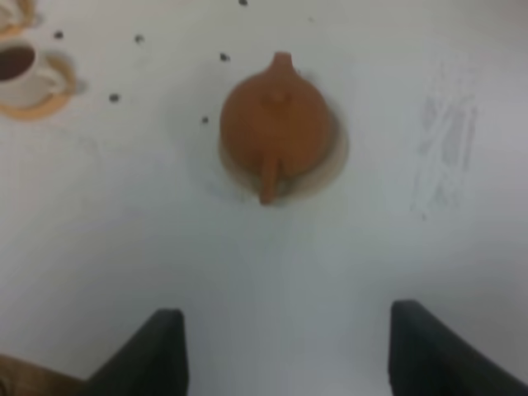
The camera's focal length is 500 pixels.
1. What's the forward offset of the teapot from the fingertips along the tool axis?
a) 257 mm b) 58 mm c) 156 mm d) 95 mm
a
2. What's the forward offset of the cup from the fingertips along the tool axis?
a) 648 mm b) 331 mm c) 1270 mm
b
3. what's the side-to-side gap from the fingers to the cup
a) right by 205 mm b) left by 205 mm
b
